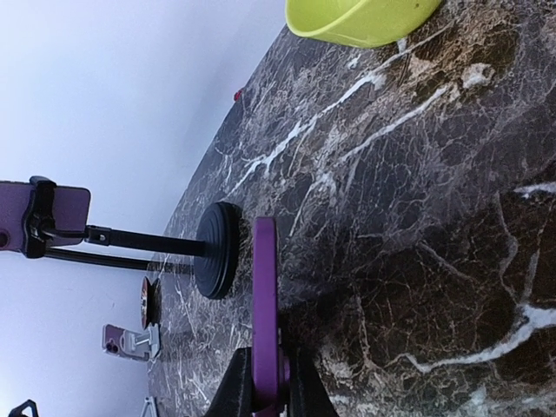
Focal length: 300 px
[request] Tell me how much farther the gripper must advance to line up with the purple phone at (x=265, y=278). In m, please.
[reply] 0.008 m.
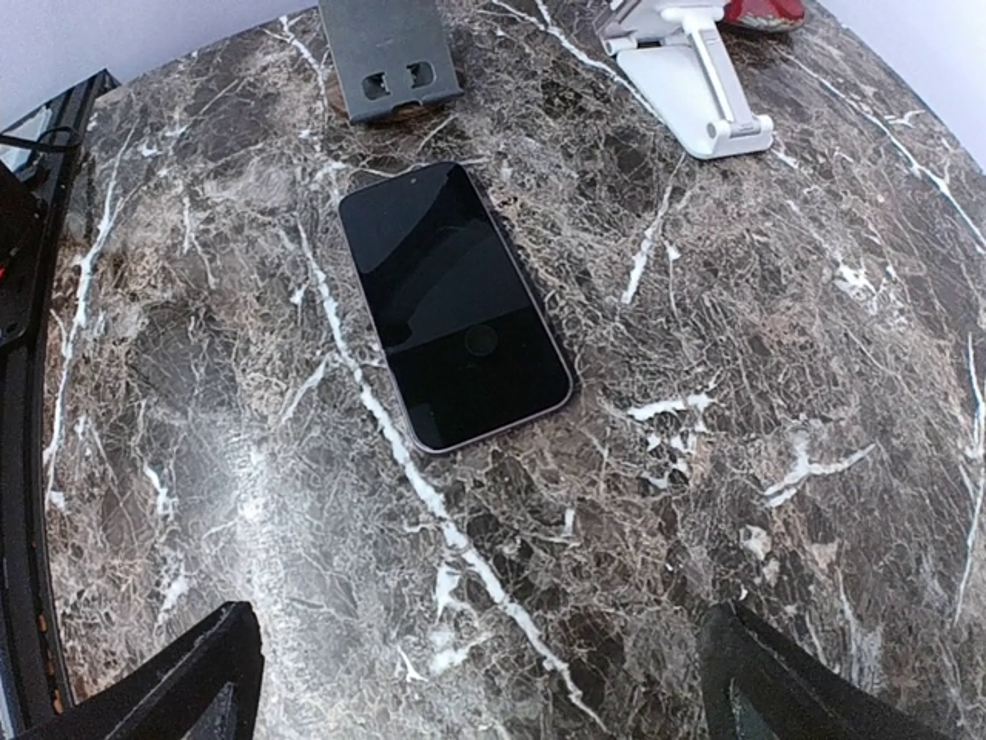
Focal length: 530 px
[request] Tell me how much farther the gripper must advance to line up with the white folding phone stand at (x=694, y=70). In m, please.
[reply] 0.274 m.
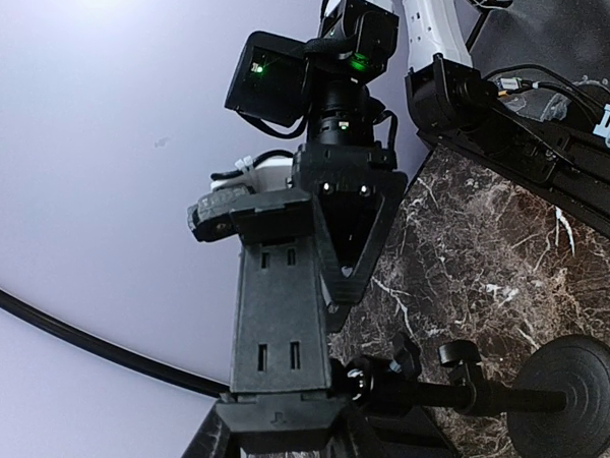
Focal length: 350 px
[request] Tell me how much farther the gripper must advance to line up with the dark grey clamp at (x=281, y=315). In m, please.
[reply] 0.018 m.
